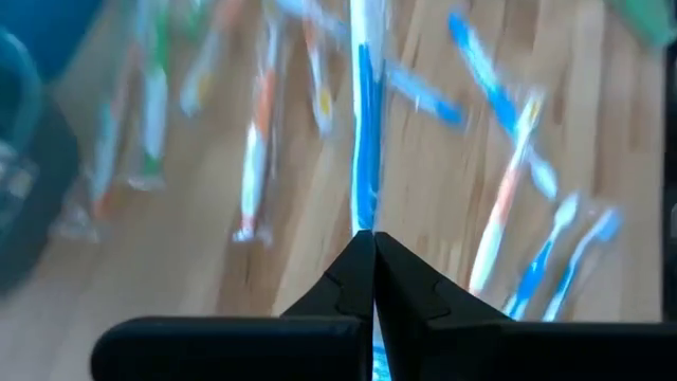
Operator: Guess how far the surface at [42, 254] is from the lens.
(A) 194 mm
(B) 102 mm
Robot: A
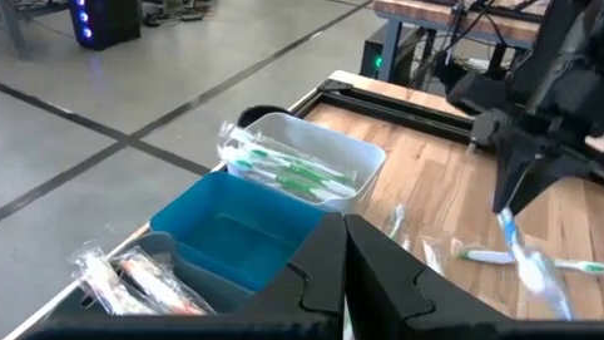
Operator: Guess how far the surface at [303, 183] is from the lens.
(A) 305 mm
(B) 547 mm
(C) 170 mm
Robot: B
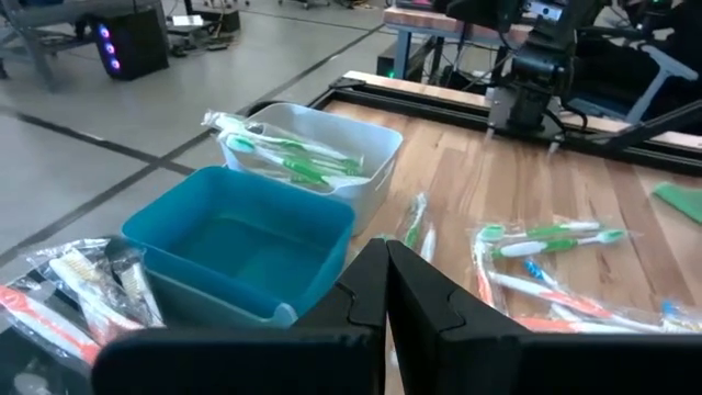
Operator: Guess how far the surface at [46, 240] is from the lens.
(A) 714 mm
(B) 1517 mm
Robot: B
